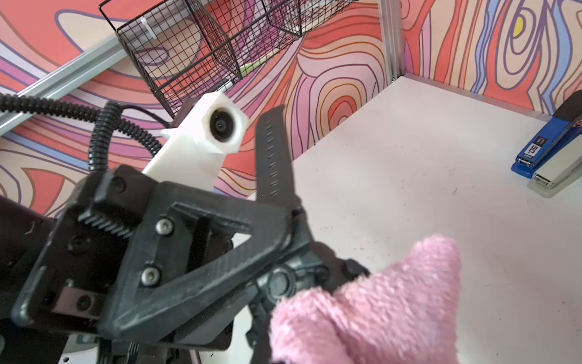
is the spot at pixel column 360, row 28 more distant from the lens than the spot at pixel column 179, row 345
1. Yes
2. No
1
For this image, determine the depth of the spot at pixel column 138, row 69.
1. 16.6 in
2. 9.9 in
1
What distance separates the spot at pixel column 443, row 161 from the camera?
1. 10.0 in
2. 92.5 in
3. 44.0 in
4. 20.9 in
4
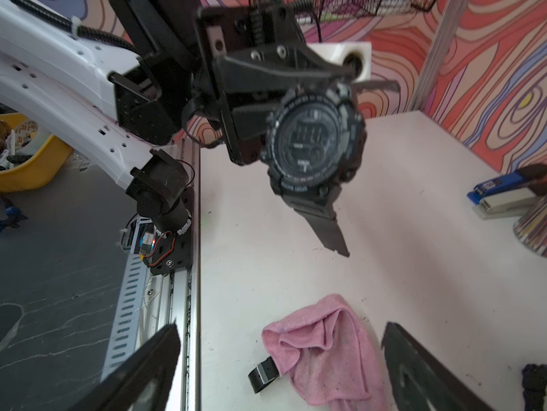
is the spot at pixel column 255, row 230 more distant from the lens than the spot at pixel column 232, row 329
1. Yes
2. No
1
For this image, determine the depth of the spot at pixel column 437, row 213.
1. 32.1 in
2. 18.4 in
2
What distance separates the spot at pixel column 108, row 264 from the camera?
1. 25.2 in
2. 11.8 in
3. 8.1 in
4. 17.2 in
4
